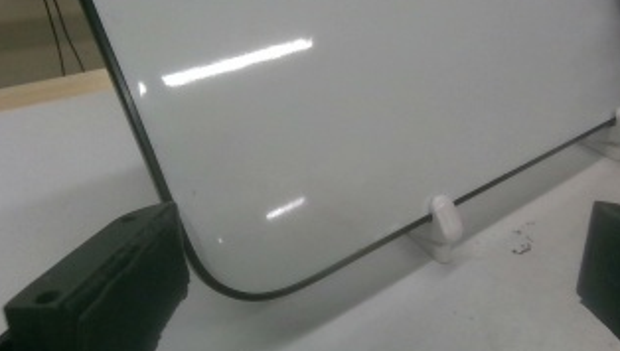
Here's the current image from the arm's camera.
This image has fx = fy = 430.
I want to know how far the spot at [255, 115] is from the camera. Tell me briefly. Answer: Around 17 cm.
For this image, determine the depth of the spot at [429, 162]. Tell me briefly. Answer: Roughly 21 cm from the viewpoint.
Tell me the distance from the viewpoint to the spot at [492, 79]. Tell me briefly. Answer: Close to 23 cm.
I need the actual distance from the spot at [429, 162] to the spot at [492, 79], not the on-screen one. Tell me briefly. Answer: Roughly 7 cm.
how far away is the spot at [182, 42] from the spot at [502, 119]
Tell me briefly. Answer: About 17 cm apart.
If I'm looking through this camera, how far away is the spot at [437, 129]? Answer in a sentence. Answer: Its depth is about 21 cm.
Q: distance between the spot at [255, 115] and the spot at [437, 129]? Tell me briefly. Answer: Just about 9 cm.
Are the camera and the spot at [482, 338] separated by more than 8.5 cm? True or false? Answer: true
